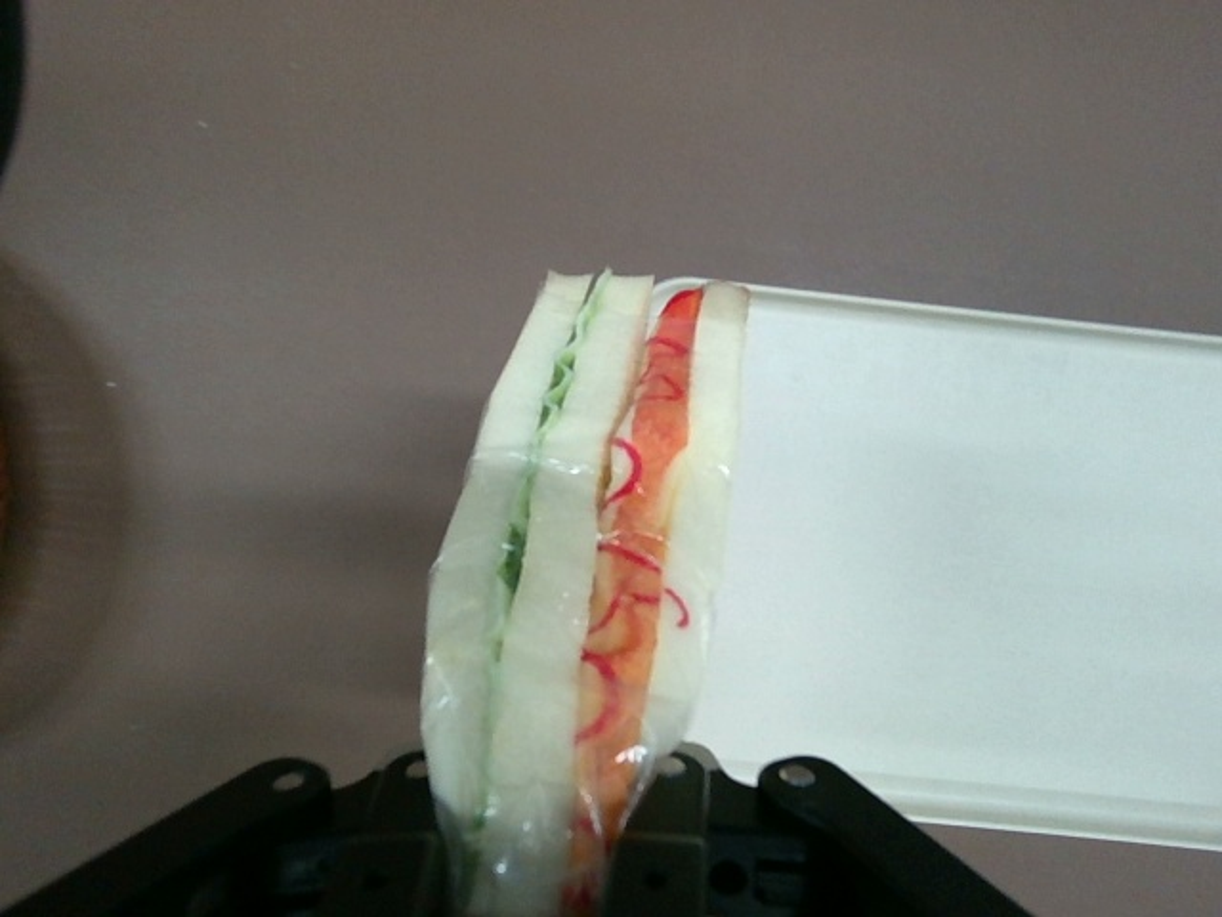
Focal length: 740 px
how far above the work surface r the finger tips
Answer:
The drop is 8.8 inches.
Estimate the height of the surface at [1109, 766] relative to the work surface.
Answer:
It's 0.0 inches up.
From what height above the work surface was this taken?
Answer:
The camera is at 15.1 inches.
